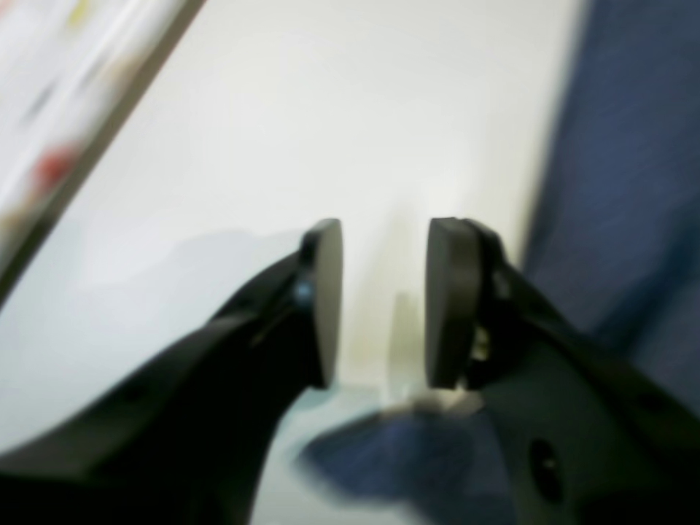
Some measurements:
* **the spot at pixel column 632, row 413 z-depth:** 2.0 inches
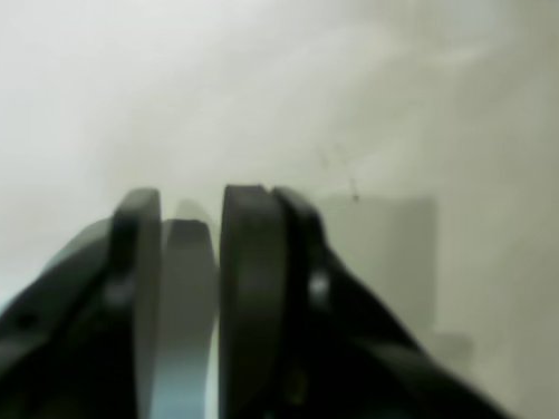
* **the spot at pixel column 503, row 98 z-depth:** 5.8 inches
